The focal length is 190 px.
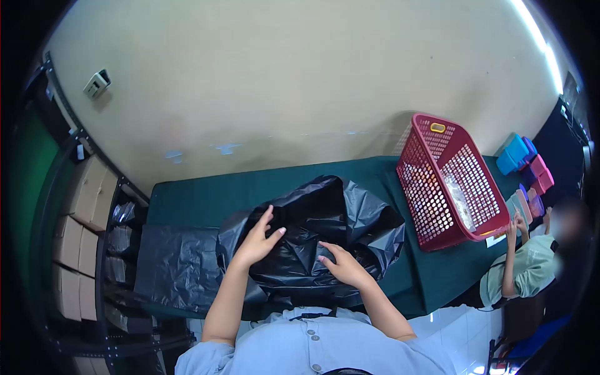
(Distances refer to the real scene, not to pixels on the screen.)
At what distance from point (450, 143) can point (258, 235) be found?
1.036 meters

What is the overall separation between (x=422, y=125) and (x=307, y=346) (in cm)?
90.2

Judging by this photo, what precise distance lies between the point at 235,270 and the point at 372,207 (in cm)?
40.7

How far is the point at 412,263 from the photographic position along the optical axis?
0.675 metres

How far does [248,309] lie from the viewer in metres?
0.573

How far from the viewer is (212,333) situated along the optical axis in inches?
11.68

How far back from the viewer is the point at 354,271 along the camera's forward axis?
405 millimetres

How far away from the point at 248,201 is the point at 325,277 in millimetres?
467

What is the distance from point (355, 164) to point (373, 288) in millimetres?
646

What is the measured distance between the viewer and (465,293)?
0.642 metres

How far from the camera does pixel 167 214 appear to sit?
0.733m

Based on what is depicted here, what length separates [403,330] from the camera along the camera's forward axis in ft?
1.065

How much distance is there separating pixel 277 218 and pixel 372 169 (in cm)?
52.0

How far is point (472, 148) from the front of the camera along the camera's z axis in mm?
664

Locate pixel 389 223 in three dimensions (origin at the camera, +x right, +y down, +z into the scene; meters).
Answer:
(0.257, 0.098, 0.525)

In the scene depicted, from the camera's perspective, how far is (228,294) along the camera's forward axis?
332mm

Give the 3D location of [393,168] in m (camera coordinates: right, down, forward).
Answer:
(0.452, -0.110, 0.885)

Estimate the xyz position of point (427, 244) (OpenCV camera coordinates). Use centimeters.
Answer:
(50.0, 21.9, 63.0)
